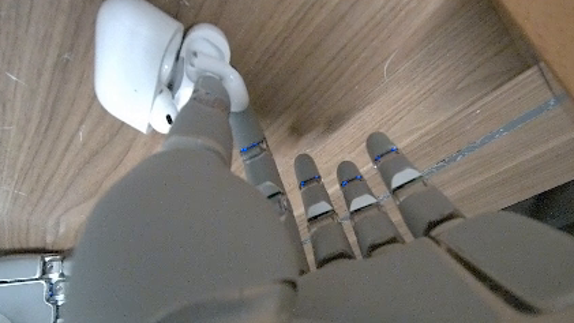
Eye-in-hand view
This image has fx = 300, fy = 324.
Need depth of the case at <137, 62> from the camera. Tell me briefly.
Answer: Looks like 12.9 cm.
what depth is the point at <263, 64> at
Answer in a sentence.
Answer: I'd estimate 17.2 cm.
Tell me the distance between the camera and the point at <520, 127>. Answer in a sentence.
Answer: Its depth is about 29.0 cm.
what is distance between the case at <137, 62> and the point at <101, 15>
Tell me briefly.
Answer: Roughly 1.9 cm in a straight line.
Distance, the white AirPod at <206, 48> to the point at <263, 64>? Answer in a sentence.
Answer: It's about 4.2 cm.
i need the depth for the white AirPod at <206, 48>
Tell me briefly.
Answer: 13.7 cm, roughly.
i need the depth for the point at <490, 138>
Tell me briefly.
Answer: 29.6 cm or so.
